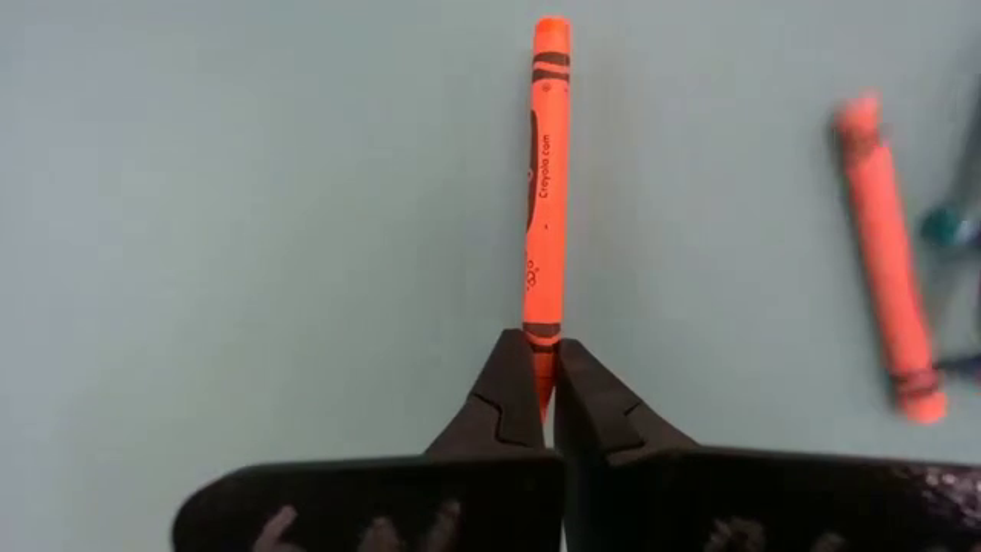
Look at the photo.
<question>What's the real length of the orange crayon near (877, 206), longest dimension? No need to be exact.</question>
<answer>Around 3 inches long.</answer>
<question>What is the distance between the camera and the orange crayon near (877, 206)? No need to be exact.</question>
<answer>About 5 inches from the camera.</answer>
